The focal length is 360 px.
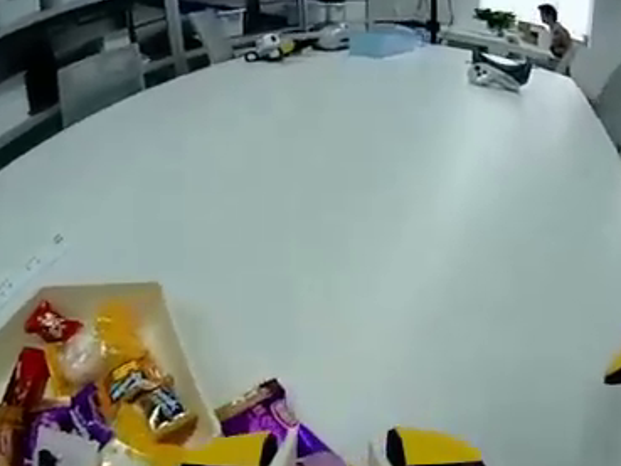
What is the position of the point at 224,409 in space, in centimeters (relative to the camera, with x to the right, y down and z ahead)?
(-4.6, 9.0, 16.4)

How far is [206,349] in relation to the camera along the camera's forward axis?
0.210 meters

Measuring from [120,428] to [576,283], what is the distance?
0.334 metres

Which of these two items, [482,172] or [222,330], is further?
[482,172]

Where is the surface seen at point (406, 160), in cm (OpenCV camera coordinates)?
(11.2, -8.7, 40.3)

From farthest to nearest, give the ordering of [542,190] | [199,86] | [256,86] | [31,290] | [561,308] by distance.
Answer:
[199,86] → [256,86] → [542,190] → [31,290] → [561,308]

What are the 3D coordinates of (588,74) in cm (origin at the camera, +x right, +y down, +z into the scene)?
(377.7, -237.6, 345.8)

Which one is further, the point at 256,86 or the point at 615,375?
the point at 256,86

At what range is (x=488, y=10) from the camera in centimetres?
277.8

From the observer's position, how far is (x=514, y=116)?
0.563 m

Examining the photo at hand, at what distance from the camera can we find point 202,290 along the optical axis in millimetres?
252

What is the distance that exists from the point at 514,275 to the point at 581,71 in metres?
5.388

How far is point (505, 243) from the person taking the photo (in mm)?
275

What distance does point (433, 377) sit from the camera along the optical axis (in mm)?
183

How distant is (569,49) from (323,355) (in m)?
3.895

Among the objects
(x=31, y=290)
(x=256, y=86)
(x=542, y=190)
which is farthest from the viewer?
(x=256, y=86)

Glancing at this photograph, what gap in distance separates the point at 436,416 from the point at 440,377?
0.025m

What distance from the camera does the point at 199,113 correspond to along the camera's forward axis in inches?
24.46

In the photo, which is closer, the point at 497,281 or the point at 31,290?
the point at 497,281

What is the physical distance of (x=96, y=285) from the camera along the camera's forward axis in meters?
0.213

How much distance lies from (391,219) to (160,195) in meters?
0.251

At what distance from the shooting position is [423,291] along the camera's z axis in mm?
237

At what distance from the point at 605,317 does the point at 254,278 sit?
27.7 centimetres
